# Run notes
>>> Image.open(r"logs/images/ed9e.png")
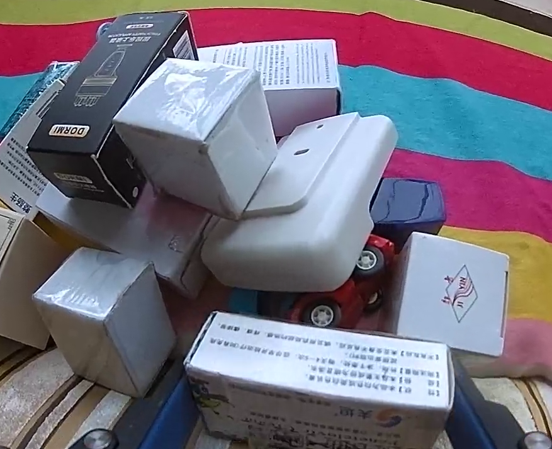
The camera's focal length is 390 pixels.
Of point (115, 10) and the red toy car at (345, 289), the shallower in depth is the red toy car at (345, 289).
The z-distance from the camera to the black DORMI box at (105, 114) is 129 mm.
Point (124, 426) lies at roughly 79 mm from the camera.
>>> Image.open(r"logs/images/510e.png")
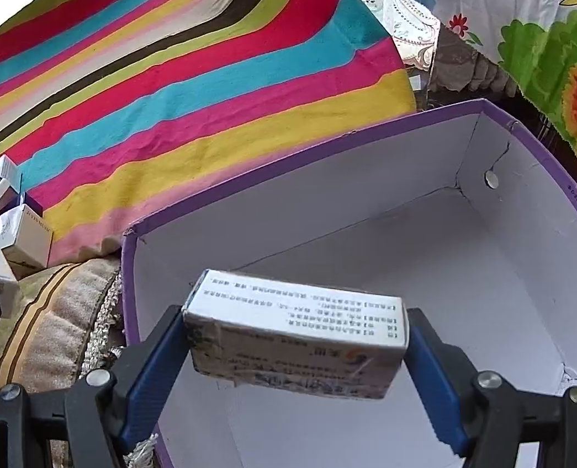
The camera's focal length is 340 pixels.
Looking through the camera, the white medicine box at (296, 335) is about 96 mm away.
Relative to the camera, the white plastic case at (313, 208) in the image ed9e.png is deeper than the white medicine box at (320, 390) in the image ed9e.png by 44 mm.
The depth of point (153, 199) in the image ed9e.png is 156 mm.
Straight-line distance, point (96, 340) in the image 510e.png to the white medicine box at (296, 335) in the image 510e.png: 138 mm.
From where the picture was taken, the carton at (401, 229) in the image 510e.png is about 310 mm away.
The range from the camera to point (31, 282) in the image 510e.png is 189 mm.
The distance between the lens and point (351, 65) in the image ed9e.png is 233 mm.
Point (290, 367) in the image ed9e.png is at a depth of 98 mm.
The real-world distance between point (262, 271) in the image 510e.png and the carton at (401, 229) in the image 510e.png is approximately 136 mm.
